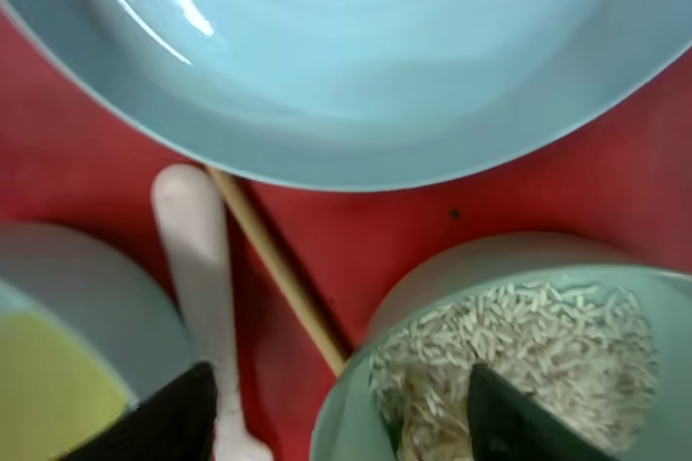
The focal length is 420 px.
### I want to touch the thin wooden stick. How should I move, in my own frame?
Left 2.1 cm / up 0.4 cm / forward 4.6 cm

